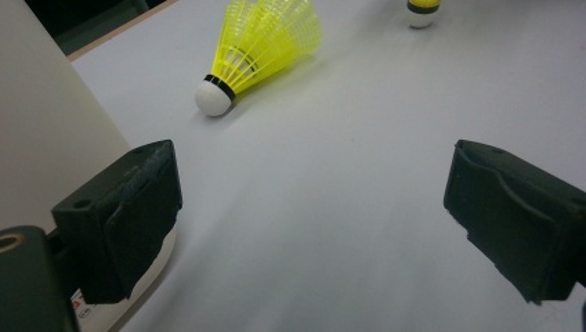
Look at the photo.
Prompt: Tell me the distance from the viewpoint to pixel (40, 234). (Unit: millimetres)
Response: I'd estimate 62 millimetres.

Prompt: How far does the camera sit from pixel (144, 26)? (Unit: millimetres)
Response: I'd estimate 405 millimetres.

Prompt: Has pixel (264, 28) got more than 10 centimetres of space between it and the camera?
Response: Yes.

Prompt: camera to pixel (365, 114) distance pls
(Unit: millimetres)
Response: Roughly 200 millimetres.

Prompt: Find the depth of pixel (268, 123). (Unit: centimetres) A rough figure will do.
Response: Estimated at 21 centimetres.

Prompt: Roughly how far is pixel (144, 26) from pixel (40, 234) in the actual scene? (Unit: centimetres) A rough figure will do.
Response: About 42 centimetres apart.

